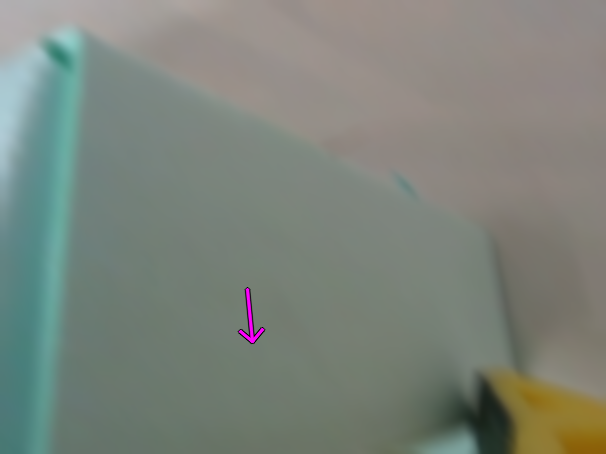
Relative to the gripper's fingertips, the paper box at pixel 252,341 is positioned 16 mm to the left, 32 mm up and 23 mm back.
